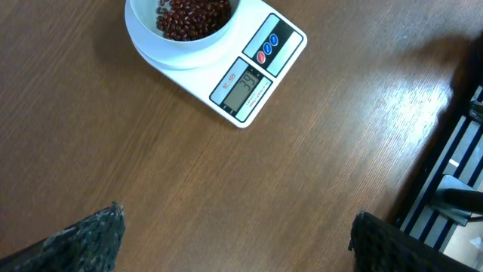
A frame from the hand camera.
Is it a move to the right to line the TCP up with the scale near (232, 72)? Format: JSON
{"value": false}
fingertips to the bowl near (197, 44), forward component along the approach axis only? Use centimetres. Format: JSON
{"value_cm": 20.9}
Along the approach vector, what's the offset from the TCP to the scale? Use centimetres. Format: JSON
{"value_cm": 24.7}
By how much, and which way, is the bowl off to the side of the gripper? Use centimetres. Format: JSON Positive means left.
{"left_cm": 4.8}
